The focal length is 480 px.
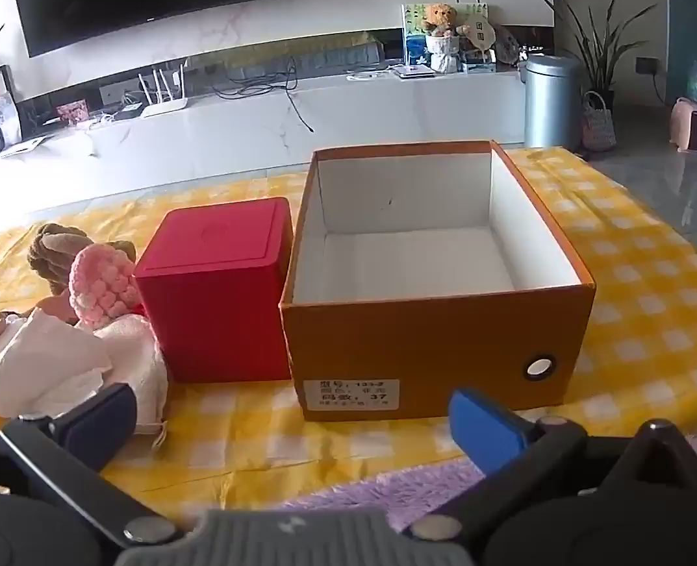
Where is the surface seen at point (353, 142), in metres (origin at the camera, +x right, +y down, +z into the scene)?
(0.024, -0.555, 1.881)

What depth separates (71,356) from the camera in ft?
1.242

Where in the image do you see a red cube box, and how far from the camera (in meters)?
(218, 304), 0.359 meters

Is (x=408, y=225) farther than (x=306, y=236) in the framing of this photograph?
Yes

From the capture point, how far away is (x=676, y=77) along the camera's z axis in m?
2.040

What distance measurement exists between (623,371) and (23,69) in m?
2.425

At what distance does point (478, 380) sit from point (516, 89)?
183.2 cm

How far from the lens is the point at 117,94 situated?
1.874 m

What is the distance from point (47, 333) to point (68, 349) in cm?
2.5

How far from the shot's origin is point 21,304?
52.9cm

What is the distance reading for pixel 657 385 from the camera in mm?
350

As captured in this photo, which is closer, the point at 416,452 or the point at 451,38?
the point at 416,452

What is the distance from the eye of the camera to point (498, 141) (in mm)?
1938

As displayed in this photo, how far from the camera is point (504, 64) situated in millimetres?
1878

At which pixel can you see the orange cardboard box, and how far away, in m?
(432, 349), 0.317 m

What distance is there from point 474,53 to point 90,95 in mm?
1700

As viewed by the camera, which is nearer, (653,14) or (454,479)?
(454,479)

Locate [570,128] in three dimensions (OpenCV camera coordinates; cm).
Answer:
(87.6, -59.0, 169.5)

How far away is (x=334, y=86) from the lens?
176.8 centimetres
